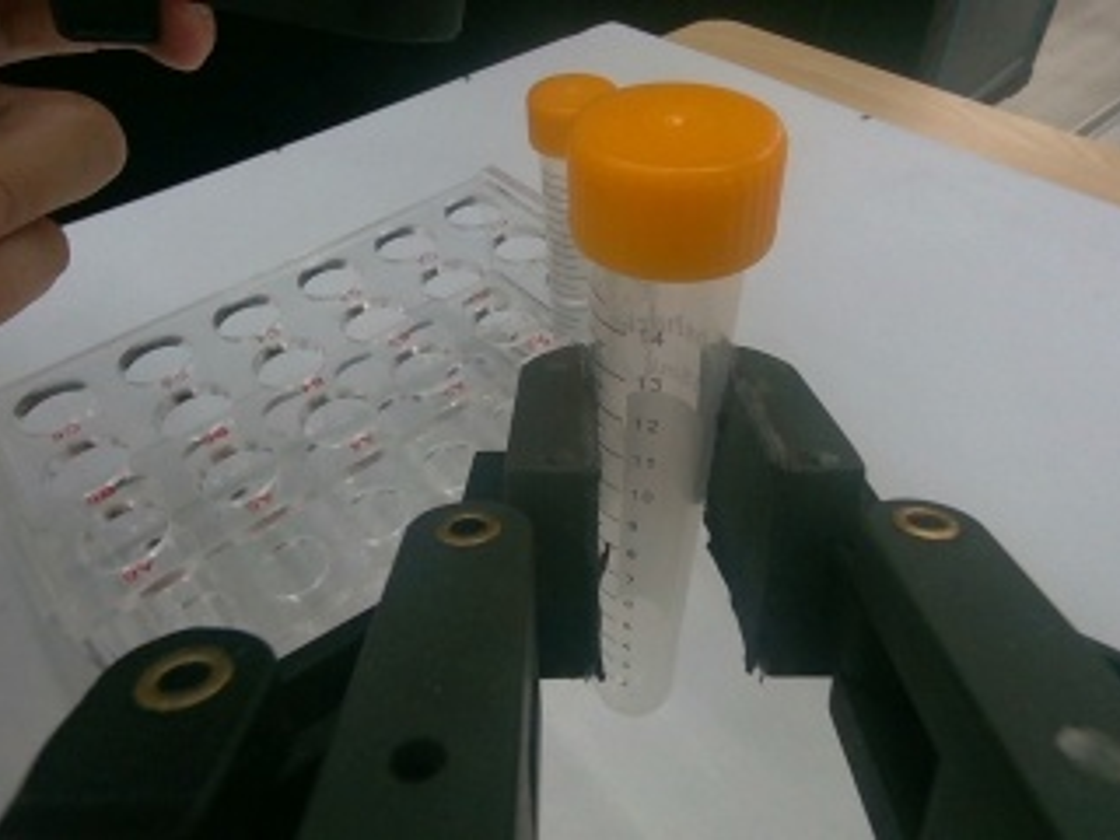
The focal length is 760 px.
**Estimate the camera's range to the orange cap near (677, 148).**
Around 0.064 m.

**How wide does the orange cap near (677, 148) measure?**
0.019 m wide.

